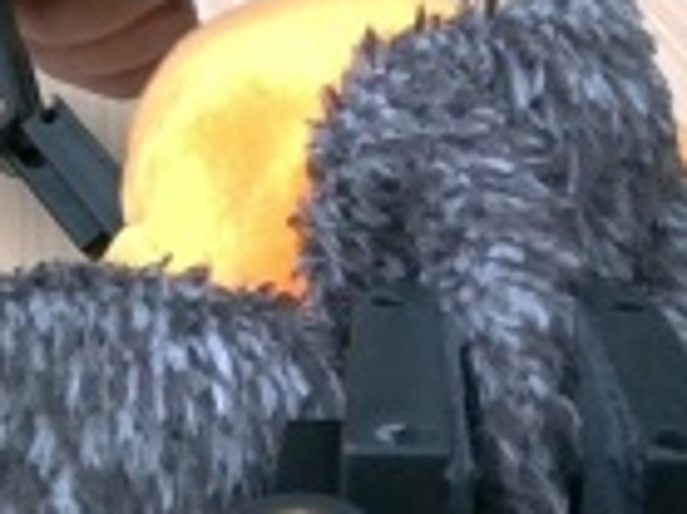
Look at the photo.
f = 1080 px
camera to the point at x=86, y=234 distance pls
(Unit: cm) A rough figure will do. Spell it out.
eighteen centimetres
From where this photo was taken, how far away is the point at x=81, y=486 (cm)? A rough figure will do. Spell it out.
eight centimetres
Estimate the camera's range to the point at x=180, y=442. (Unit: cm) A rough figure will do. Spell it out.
nine centimetres
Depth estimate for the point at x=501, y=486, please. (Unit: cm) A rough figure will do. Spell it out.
eight centimetres
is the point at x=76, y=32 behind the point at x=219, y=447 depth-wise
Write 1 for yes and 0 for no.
1
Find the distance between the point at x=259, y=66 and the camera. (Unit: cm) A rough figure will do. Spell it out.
seventeen centimetres
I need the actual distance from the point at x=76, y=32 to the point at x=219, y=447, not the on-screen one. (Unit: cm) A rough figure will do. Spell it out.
nineteen centimetres
